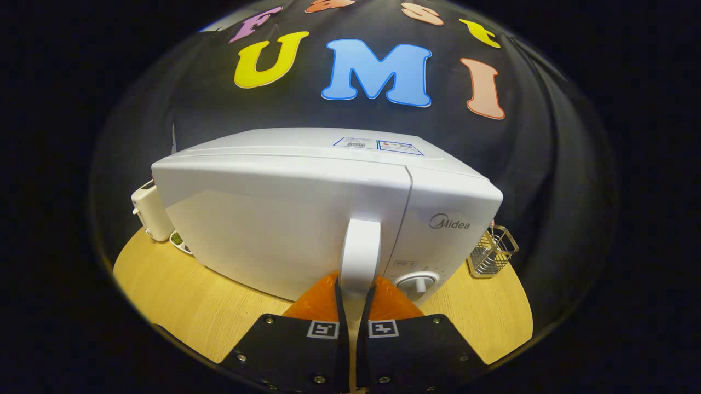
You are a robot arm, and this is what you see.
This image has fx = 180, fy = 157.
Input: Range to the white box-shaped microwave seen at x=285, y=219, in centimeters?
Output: Around 11.6 cm.
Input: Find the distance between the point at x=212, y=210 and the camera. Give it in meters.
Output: 0.124 m, roughly.
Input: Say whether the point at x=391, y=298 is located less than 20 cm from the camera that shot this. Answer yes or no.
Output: yes
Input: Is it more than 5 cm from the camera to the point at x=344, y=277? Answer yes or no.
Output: yes
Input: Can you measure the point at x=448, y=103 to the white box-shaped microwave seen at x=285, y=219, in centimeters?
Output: About 57.8 cm, straight-line.
